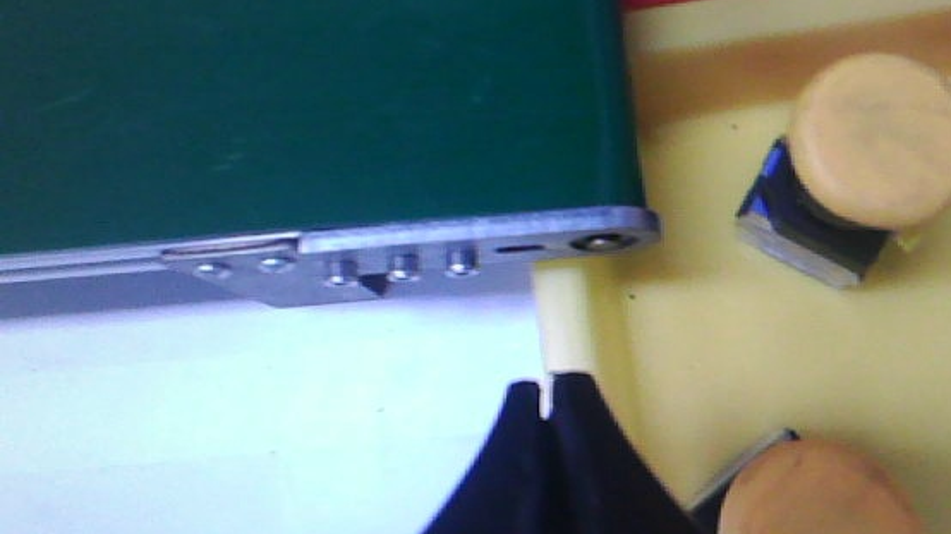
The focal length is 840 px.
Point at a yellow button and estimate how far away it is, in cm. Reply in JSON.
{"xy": [883, 131], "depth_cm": 17.9}
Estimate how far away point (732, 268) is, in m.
0.250
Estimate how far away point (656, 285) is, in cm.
25.1
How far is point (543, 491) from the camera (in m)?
0.085
